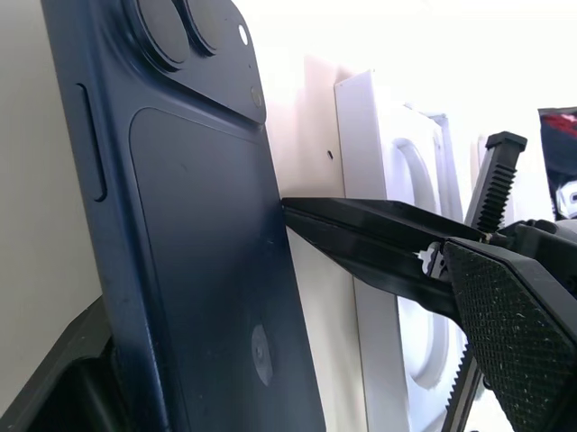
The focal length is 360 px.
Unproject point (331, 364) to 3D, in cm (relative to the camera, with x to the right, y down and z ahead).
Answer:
(1.7, 6.1, 14.5)

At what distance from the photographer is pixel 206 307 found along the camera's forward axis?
0.072 m

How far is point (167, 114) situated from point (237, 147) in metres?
0.033

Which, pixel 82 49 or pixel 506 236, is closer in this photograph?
pixel 82 49

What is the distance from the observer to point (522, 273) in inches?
2.77

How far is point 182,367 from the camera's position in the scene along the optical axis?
0.061m

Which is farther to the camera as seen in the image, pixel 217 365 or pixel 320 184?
pixel 320 184

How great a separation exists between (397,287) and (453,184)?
0.123 meters

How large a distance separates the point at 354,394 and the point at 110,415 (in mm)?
119

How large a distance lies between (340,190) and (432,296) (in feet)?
0.213

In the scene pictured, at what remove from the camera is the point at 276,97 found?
140 millimetres

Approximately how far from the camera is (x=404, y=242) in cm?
12.0

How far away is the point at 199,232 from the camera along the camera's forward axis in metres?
0.076

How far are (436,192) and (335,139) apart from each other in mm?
82

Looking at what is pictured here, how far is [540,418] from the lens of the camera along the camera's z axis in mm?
60

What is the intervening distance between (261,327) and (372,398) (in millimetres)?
91

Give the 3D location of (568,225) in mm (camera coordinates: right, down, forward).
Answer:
(99, 3, 125)

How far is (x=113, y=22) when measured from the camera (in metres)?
0.062

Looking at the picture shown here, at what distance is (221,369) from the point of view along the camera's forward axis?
0.238 feet

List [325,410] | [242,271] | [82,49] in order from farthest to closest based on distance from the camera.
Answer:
[325,410]
[242,271]
[82,49]

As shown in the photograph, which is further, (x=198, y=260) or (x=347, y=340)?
(x=347, y=340)

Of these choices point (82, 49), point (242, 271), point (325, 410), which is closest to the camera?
point (82, 49)

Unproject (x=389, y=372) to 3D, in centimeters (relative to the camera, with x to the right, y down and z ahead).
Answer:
(4.3, 6.6, 15.0)
